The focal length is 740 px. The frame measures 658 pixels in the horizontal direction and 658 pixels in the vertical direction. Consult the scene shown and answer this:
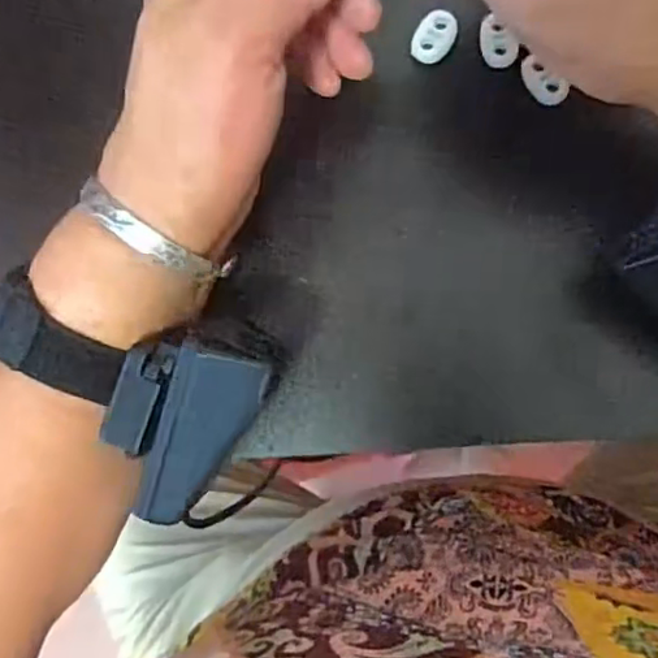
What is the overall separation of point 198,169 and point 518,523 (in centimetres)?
24.6

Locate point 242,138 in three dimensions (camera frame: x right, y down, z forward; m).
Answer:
(-0.025, -0.056, 0.219)

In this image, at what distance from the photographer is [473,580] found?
11.68 inches

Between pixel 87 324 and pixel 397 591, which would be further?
pixel 397 591

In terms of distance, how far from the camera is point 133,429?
23.8 cm

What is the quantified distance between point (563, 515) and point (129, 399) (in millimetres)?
252

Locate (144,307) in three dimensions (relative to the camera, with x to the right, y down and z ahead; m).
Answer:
(-0.058, -0.007, 0.240)

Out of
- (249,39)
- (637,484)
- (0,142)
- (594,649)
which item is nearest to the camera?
(249,39)

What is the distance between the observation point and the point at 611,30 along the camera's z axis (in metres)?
0.20

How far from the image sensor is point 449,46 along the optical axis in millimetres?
298

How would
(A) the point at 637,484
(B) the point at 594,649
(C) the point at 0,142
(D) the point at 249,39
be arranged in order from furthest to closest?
(A) the point at 637,484 > (C) the point at 0,142 > (B) the point at 594,649 > (D) the point at 249,39

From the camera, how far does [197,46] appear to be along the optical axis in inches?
8.23

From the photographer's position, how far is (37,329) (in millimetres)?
241

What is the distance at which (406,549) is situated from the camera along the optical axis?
34.9 centimetres

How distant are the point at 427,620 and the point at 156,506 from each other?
0.12m

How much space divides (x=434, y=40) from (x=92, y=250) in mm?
161

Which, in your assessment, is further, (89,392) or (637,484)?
(637,484)

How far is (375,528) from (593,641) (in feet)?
0.50

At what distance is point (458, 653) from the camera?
0.821ft

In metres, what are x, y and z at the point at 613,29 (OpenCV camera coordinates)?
(0.079, -0.083, 0.199)

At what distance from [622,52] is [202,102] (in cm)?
11.9

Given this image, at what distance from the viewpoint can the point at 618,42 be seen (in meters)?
0.20
